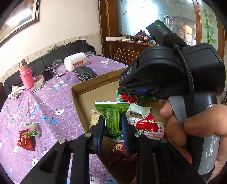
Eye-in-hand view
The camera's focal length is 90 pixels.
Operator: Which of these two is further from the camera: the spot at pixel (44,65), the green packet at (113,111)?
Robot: spot at pixel (44,65)
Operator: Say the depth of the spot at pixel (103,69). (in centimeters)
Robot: 39.0
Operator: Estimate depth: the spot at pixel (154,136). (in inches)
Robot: 4.5
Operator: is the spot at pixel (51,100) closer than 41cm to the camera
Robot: Yes
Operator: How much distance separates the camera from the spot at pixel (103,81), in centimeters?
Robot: 28.7
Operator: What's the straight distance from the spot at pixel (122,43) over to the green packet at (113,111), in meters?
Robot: 1.126
